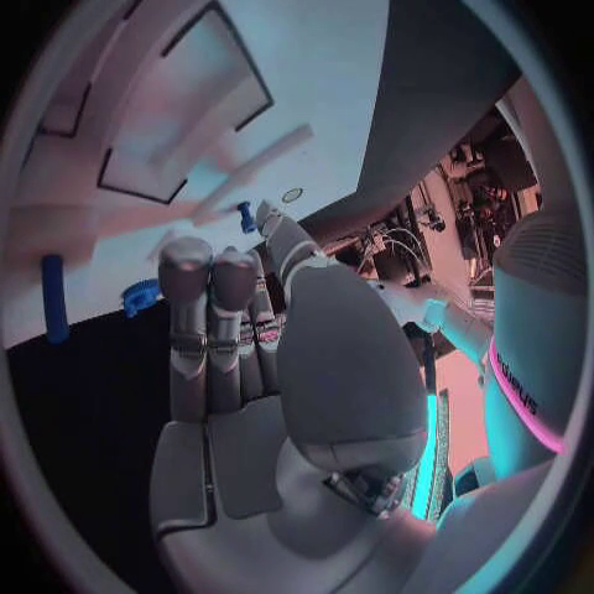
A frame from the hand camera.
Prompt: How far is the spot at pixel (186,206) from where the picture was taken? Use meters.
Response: approx. 0.101 meters

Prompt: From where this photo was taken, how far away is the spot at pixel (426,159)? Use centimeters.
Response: approx. 18.0 centimeters

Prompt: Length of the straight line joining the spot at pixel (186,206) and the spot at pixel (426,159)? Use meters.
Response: approx. 0.326 meters

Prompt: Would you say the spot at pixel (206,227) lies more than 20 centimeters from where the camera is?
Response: no

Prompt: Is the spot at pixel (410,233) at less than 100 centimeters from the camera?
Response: yes

